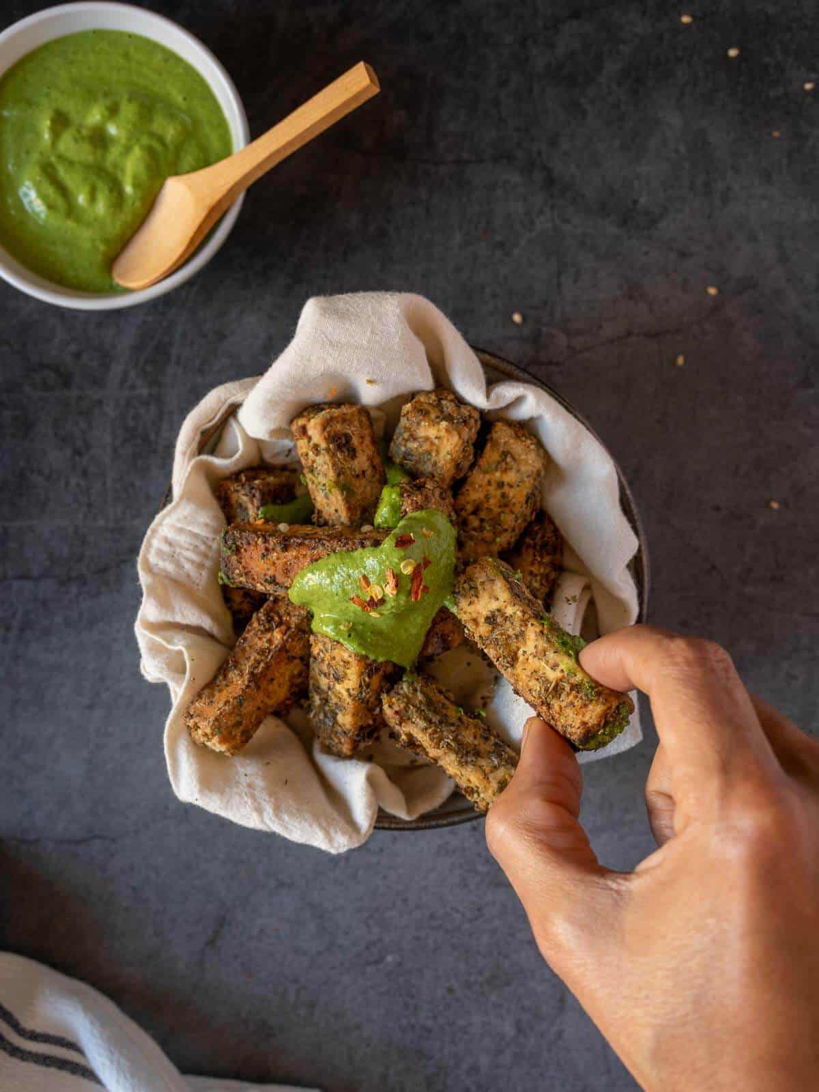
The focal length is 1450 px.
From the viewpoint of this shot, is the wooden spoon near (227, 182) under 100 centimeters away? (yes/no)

Yes.

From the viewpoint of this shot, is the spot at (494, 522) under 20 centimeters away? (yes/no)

No.

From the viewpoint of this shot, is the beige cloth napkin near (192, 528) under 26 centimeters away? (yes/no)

No.

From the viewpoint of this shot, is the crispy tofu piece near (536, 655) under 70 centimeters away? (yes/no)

Yes.

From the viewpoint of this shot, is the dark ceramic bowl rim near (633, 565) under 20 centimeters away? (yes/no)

No.

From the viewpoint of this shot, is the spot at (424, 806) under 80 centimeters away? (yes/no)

Yes.

